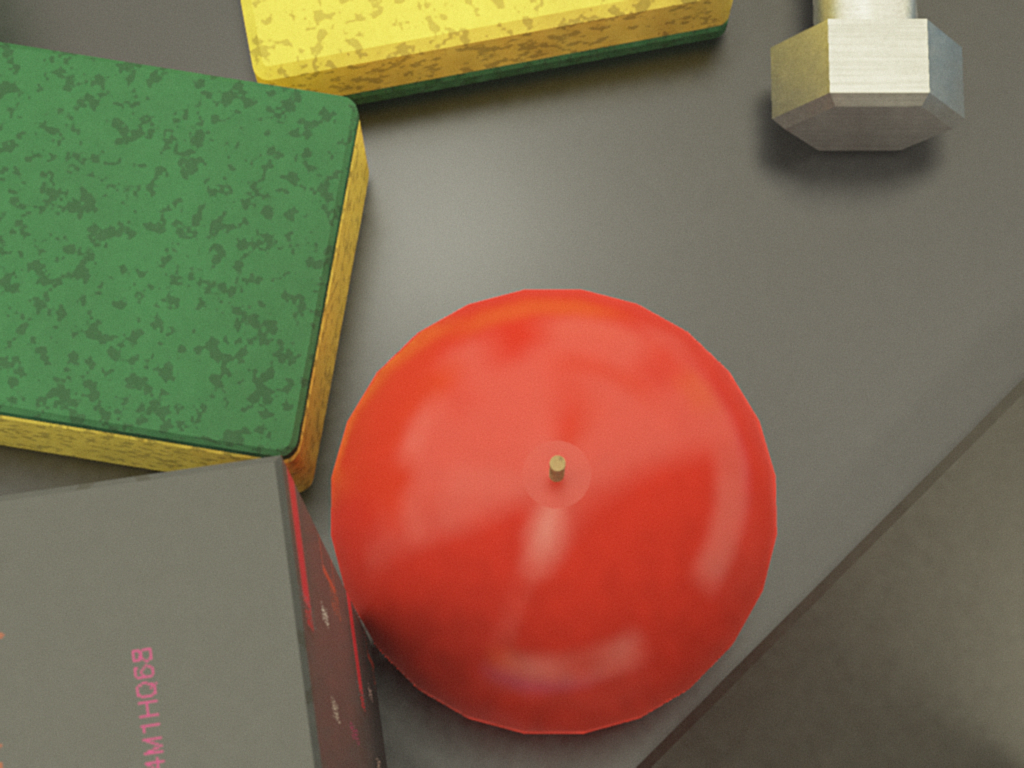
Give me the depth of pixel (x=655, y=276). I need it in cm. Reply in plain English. The photo places pixel (x=655, y=276) at a depth of 50.1 cm.
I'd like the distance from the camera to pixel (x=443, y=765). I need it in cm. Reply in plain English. Measured from the camera, pixel (x=443, y=765) is 48.2 cm away.
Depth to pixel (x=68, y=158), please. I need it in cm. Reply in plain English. The camera is separated from pixel (x=68, y=158) by 46.4 cm.
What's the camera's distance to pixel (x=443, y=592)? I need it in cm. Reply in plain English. Measured from the camera, pixel (x=443, y=592) is 42.4 cm away.
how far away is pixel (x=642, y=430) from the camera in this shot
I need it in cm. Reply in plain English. The range from the camera to pixel (x=642, y=430) is 42.4 cm.
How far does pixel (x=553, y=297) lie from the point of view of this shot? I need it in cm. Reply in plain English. The distance from the camera to pixel (x=553, y=297) is 44.4 cm.
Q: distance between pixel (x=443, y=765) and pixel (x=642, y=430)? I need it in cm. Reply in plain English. From pixel (x=443, y=765) to pixel (x=642, y=430) it is 9.1 cm.
